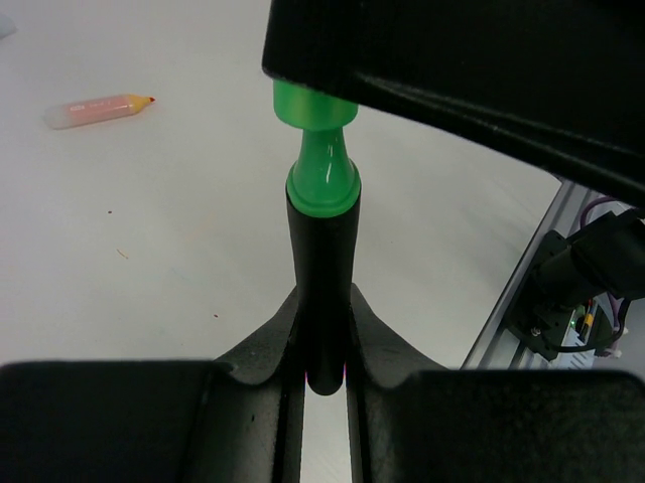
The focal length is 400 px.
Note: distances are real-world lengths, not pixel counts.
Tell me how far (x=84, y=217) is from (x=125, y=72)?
0.200 m

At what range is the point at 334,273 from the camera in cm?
9.2

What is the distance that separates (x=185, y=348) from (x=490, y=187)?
0.463m

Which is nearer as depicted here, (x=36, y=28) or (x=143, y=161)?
(x=143, y=161)

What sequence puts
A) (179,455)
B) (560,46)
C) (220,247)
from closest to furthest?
1. (179,455)
2. (560,46)
3. (220,247)

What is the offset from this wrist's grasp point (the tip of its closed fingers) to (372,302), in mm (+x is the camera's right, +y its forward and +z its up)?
(46, 254, -42)

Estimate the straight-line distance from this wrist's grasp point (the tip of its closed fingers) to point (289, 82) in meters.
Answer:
0.100

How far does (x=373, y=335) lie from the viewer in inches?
3.72

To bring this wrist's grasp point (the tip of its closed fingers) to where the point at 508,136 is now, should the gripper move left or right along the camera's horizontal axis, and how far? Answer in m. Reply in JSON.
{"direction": "right", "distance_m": 0.028}

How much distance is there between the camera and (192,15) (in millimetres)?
541

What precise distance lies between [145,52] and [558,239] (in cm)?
58.9

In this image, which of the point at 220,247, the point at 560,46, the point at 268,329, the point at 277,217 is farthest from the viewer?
the point at 277,217

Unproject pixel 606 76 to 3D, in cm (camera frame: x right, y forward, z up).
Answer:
(3.8, 5.3, 2.3)

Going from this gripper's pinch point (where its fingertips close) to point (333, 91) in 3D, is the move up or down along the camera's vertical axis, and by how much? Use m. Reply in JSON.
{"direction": "up", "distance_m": 0.040}

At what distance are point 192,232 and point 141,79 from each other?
211mm

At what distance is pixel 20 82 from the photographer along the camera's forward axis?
39.4cm

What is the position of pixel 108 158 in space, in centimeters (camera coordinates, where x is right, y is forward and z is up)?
(-21.6, 38.4, 8.3)

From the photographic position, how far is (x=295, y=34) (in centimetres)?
5.5

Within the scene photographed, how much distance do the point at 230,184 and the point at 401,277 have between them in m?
0.209

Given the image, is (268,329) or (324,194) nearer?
(324,194)

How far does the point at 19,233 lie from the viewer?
1.054 feet

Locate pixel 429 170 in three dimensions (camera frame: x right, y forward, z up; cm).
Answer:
(13.9, 54.3, 10.0)

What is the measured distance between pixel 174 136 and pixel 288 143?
129 mm

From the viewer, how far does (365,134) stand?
1.754 feet

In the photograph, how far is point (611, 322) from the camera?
0.504m

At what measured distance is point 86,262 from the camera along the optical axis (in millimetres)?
328

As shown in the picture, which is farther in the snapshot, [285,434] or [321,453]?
[321,453]
